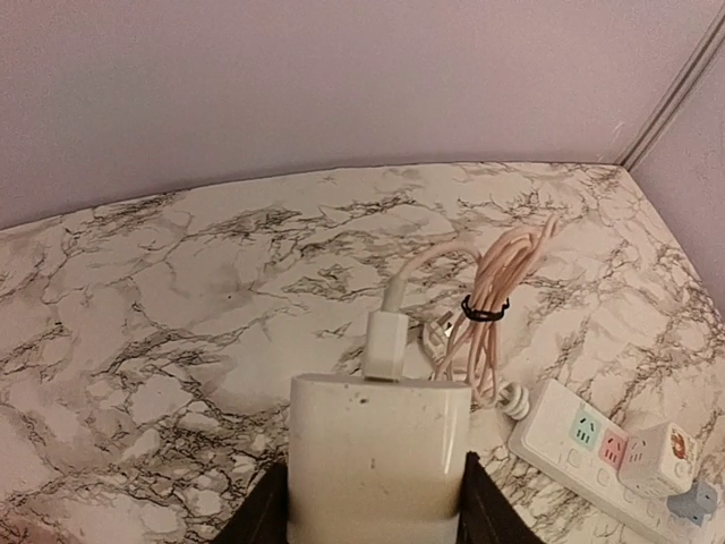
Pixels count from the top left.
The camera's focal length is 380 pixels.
spatial distance the surface at (216, 121) to the surface at (389, 54)	20.0 cm
depth to the surface at (389, 54)	36.7 cm
the surface at (667, 268) z-depth	51.5 cm
the surface at (548, 271) behind the surface at (216, 121) (depth)	8.0 cm
